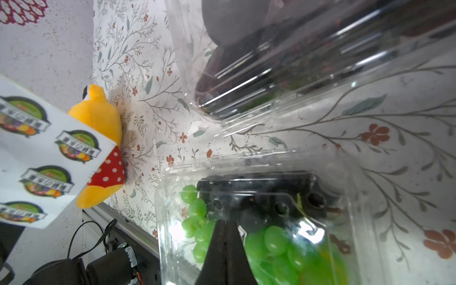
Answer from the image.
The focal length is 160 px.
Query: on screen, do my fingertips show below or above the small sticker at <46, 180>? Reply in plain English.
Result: The fingertips appear below the small sticker at <46, 180> in the camera image.
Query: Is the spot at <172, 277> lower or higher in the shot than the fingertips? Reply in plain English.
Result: In the shot, the spot at <172, 277> appears lower than the fingertips.
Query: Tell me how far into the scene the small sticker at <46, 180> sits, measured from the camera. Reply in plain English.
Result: About 95 millimeters from the camera.
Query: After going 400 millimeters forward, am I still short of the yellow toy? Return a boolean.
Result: False
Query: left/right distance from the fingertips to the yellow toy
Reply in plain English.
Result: Probably 241 millimeters left.
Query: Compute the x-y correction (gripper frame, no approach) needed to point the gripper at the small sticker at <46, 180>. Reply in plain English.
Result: Move the gripper 108 millimeters left and 25 millimeters up.
